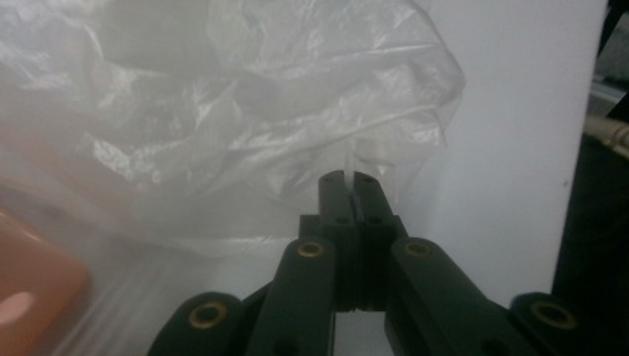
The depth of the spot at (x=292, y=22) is 6.4 in.
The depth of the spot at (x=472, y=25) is 7.5 in.
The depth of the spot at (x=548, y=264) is 5.1 in.
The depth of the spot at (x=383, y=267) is 3.1 in.
